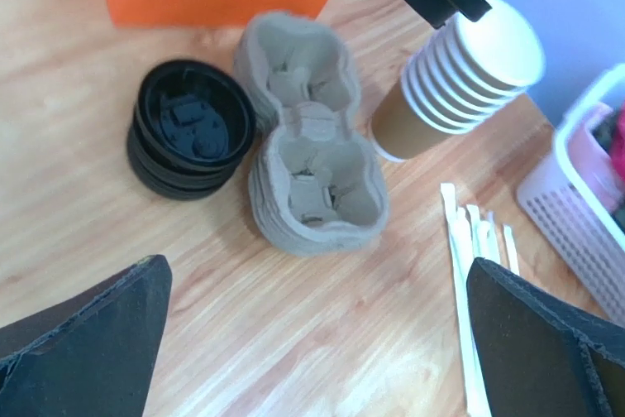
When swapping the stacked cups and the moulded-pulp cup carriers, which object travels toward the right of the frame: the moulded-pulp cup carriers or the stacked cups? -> The moulded-pulp cup carriers.
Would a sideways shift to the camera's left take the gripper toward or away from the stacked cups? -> Away from.
